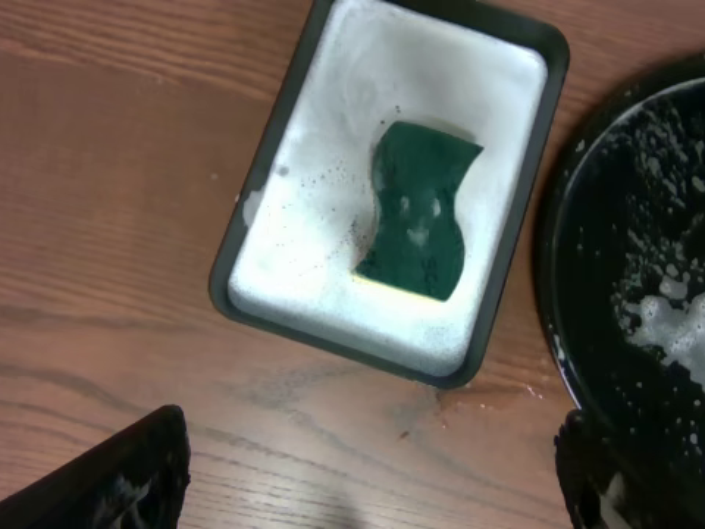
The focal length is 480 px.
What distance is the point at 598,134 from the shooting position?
0.35 meters

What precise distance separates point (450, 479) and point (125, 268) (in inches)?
11.15

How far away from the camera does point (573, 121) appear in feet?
1.20

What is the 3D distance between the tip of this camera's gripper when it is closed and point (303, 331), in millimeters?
247

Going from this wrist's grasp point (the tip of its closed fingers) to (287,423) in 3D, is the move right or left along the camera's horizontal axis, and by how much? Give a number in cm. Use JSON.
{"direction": "left", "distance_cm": 5.0}

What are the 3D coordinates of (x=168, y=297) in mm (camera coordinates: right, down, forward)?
(-136, 24, 358)

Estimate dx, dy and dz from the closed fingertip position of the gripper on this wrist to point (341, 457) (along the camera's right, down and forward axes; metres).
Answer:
(-0.011, 0.104, 0.246)

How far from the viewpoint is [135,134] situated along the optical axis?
1.220 feet

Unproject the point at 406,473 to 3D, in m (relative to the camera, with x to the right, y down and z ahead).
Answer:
(0.039, 0.150, 0.339)

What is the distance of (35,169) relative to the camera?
369 millimetres

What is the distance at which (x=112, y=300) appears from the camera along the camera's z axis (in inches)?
14.09

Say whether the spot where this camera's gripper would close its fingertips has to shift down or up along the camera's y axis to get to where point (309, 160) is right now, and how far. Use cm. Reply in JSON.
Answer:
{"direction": "up", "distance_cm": 11.1}

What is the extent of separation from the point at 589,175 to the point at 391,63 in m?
0.17

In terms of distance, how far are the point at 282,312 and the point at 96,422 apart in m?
0.15

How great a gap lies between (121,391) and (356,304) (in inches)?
7.10

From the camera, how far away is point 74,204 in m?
0.36

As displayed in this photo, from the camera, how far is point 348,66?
0.36 metres

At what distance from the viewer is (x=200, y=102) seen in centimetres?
37.4

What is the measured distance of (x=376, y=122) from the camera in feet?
1.19

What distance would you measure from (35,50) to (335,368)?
33.8 centimetres

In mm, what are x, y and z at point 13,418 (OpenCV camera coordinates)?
(-240, 109, 347)

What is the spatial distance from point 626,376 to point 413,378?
6.31 inches
